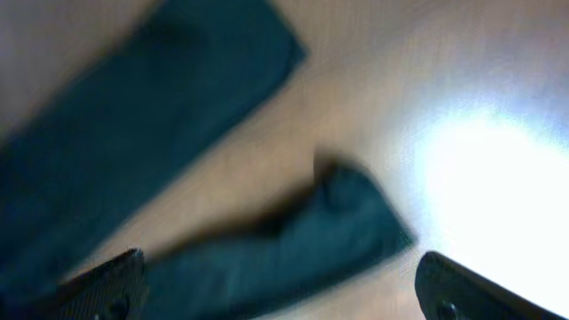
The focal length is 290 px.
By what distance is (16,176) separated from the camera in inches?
12.76

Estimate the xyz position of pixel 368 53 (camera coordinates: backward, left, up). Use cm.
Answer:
(-25.1, -7.2, 9.3)

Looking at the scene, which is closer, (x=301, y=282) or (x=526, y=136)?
(x=526, y=136)

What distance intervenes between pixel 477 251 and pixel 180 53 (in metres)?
0.348

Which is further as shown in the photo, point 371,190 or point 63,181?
point 63,181

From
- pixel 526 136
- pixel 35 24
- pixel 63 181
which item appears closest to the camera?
pixel 526 136

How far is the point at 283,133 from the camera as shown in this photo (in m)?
0.278

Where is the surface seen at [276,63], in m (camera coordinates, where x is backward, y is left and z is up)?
(-0.262, 0.007, 0.087)

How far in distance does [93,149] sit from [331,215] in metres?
0.260

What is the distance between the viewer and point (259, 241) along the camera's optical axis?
312 mm

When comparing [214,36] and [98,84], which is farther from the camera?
[98,84]

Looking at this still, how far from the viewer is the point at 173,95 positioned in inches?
11.02

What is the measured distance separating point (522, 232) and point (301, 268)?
0.219 meters

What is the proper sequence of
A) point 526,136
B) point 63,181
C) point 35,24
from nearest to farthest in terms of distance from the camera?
point 526,136 → point 35,24 → point 63,181

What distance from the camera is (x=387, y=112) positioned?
0.262 meters

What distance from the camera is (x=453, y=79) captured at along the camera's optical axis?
9.80 inches

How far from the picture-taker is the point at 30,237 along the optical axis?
13.57 inches

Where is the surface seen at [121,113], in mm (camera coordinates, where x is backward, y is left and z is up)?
(-291, 165, 47)

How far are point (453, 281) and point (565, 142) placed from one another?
0.271 m

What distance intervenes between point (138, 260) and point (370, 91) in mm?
229

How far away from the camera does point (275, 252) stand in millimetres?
314

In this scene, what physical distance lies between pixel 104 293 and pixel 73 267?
366 millimetres

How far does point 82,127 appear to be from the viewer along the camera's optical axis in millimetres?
300
